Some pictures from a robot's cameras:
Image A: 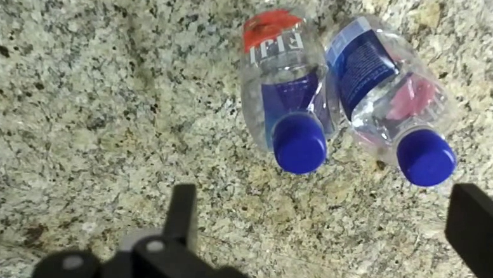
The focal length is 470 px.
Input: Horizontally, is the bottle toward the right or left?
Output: right
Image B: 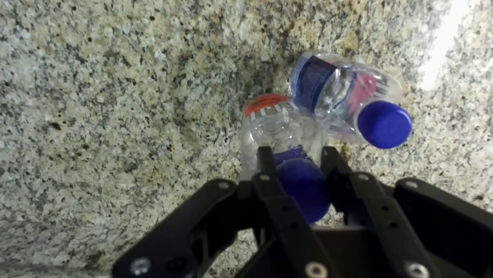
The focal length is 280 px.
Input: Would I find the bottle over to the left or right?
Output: right
